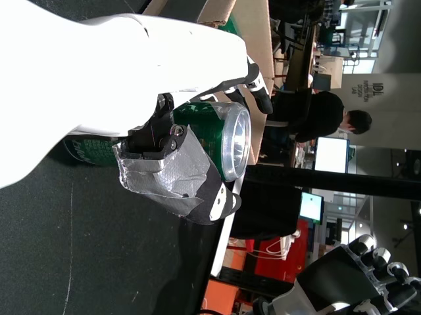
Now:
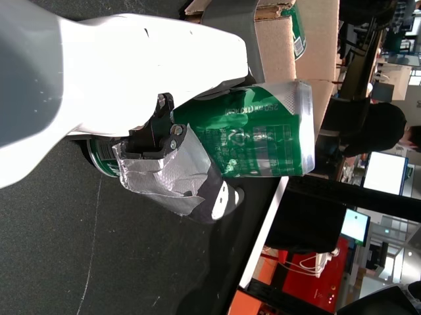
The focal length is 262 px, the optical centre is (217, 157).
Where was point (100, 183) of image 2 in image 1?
[72, 191]
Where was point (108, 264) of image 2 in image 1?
[87, 265]
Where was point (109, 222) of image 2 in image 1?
[84, 226]
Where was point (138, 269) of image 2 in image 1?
[115, 268]
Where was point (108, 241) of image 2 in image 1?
[85, 244]
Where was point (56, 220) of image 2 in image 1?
[35, 229]
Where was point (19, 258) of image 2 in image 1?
[4, 268]
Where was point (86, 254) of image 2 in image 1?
[66, 258]
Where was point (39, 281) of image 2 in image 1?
[25, 288]
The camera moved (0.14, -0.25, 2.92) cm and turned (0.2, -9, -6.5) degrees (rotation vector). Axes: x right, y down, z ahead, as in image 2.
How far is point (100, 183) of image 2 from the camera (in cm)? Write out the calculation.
Match in image 1: (72, 191)
Lens distortion: small
Without the rotation = (72, 191) rotated by (-0.2, 9, 6.5) degrees = (119, 176)
Parallax in x = 119 - 100 = 19 px
Pixels from centre = 119 - 217 = -98 px
Depth = (focal length * move right - pixels from centre * move ahead) / parallax = (262 * 0.14 - (-98) * 2.92) / 19 = (36.68 - (-286.16)) / 19 = 322.84 / 19 = 17.0 cm
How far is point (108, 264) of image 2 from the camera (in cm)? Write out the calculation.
Match in image 1: (87, 265)
Lens distortion: small
Without the rotation = (87, 265) rotated by (-0.2, 9, 6.5) degrees = (124, 247)
Parallax in y = 247 - 264 = -17 px
Pixels from centre = 247 - 157 = 90 px
Depth = (focal length * move down - pixels from centre * move ahead) / parallax = (262 * (-0.25) - 90 * 2.92) / (-17) = (-65.5 - 262.8) / (-17) = -328.3 / (-17) = 19.3 cm
